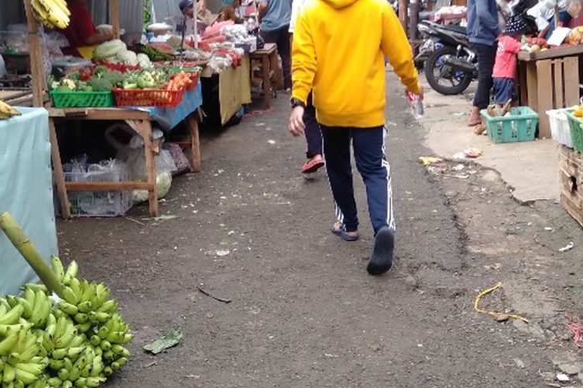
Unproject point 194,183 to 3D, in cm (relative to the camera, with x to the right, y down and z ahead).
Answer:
(-96, -11, 827)

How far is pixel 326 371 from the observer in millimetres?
4148

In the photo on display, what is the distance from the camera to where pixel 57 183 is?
6911mm

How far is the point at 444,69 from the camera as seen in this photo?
13771 millimetres

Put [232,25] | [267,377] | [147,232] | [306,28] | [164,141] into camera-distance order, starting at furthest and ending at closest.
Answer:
[232,25] > [164,141] > [147,232] > [306,28] > [267,377]

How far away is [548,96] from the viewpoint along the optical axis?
942cm

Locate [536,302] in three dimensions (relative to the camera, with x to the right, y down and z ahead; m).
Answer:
(1.46, 0.65, 4.88)

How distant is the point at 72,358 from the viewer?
3799 millimetres

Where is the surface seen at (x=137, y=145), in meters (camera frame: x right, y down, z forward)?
(-1.34, -0.43, 7.32)

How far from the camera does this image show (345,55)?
17.9ft

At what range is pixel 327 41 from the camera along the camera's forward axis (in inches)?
214

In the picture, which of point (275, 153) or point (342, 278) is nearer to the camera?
point (342, 278)

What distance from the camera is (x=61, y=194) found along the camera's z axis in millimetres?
6913

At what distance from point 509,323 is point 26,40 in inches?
216

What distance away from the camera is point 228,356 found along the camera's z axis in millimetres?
4355

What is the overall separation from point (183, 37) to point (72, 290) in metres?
7.24

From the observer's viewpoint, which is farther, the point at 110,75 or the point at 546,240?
the point at 110,75

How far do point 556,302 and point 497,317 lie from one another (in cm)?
43

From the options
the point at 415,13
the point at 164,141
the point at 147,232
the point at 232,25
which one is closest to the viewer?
the point at 147,232

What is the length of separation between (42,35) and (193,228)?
7.34 ft

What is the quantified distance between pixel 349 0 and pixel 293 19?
4.88m

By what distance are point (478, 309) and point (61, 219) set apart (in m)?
3.72
